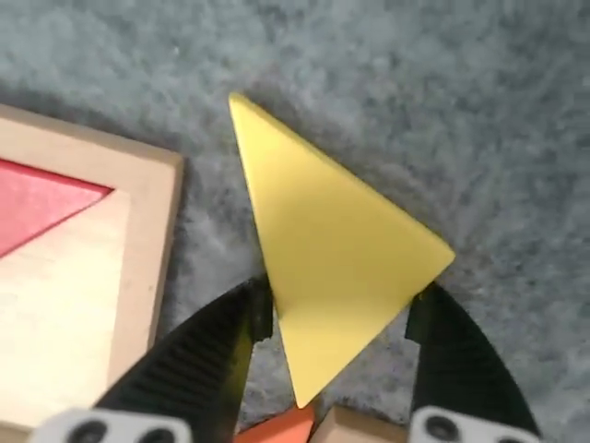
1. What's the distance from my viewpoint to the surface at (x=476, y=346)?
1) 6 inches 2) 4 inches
2
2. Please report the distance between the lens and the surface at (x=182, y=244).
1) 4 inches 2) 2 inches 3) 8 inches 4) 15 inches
1
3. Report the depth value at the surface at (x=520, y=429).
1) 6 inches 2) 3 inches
2
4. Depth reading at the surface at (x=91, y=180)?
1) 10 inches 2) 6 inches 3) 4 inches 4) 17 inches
3
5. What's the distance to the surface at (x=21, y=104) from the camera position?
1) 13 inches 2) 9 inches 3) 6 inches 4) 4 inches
4
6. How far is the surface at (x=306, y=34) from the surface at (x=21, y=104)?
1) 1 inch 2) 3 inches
2
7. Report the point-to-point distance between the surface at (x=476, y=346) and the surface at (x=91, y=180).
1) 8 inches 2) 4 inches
2
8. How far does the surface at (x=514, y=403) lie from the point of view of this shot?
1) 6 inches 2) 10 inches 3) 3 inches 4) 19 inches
3
